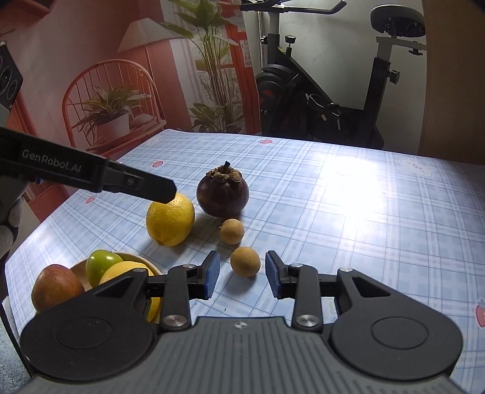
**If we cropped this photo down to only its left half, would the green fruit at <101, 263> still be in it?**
yes

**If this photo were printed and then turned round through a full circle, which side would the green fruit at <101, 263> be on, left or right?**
left

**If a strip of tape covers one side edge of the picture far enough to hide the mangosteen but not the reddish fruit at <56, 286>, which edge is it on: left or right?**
right

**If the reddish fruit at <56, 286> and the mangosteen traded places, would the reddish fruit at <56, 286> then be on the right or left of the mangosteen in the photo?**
right

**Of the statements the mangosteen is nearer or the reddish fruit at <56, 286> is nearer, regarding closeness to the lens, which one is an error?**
the mangosteen is nearer

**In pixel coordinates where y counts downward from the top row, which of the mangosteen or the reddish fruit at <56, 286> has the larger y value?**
the reddish fruit

